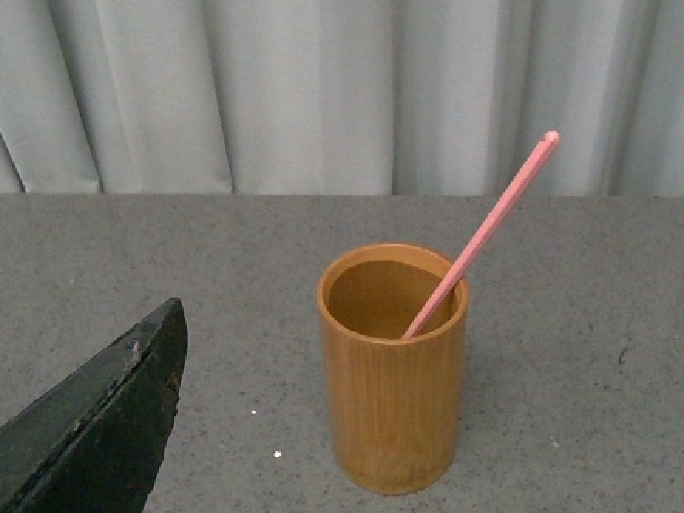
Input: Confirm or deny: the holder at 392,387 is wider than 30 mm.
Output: Yes.
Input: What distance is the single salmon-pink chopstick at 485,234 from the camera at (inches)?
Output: About 12.5 in.
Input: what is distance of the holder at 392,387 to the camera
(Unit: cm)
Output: About 31.6 cm.
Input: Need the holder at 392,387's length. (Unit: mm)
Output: About 148 mm.
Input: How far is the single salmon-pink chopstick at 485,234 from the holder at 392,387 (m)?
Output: About 0.092 m.
